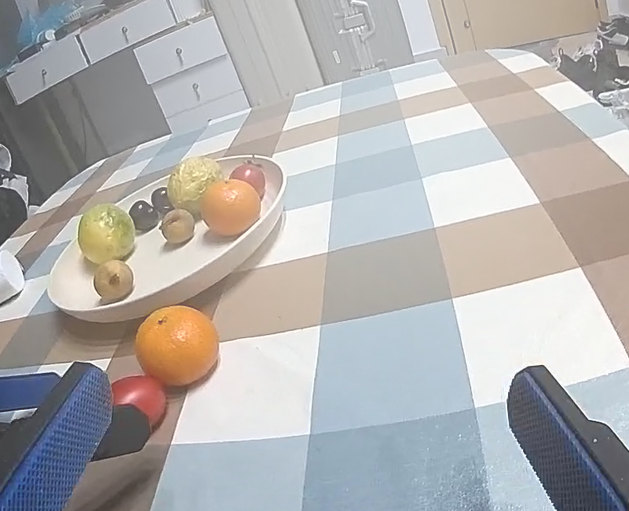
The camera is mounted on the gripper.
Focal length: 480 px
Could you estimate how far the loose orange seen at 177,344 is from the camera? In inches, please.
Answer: ~8.4 inches.
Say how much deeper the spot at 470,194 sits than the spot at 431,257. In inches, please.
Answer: ~1.5 inches.
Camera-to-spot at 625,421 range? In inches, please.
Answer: ~5.3 inches.
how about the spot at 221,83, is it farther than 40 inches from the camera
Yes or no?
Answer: Yes.
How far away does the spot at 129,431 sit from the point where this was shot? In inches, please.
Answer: ~6.5 inches.
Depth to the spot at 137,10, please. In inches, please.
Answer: ~63.1 inches.
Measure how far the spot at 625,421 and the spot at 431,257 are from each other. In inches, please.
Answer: ~5.4 inches.
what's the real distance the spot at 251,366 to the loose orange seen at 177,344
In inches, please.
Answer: ~1.5 inches.
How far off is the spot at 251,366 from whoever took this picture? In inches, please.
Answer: ~8.9 inches.
